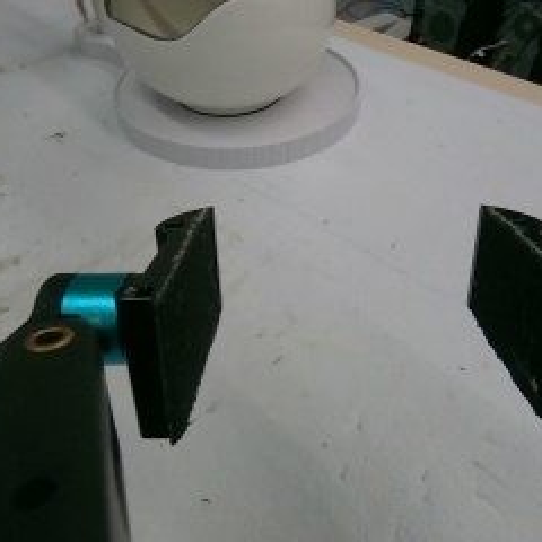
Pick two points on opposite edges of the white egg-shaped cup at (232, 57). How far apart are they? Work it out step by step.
Real size ≈ 11.5 cm
Edges: (123, 57), (321, 57)
Size in pixels = 321 - 123 = 198 px
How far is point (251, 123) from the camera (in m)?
0.300
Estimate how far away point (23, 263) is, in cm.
23.6
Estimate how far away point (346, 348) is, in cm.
20.5
